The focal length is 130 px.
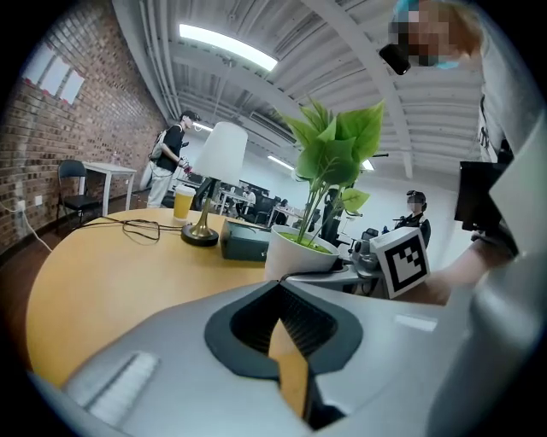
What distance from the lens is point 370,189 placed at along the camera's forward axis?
3.222 meters

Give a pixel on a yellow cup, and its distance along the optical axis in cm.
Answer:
(183, 202), 46.0 cm

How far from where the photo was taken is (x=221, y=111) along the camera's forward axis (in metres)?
2.546

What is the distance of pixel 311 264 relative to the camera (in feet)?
0.502

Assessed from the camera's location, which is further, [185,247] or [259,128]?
[259,128]

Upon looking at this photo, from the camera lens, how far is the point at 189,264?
0.267 metres

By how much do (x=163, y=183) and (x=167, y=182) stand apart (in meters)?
0.071

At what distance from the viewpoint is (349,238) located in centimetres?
323.4

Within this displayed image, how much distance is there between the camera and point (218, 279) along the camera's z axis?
262 mm

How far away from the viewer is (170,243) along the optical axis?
0.999ft

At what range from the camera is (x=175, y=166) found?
139.2 centimetres

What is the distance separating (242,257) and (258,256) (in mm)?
54

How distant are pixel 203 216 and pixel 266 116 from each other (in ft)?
11.946

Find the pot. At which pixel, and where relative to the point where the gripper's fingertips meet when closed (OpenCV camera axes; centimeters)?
[299,252], offset (1.8, -1.2, 4.2)

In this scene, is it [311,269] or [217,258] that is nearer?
[311,269]

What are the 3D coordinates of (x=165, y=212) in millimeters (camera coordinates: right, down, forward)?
(-521, -24, 489)

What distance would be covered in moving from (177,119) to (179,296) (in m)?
5.256

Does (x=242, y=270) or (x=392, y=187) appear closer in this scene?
(x=242, y=270)

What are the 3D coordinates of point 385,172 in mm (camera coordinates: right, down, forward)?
(3018, -1283, 2924)
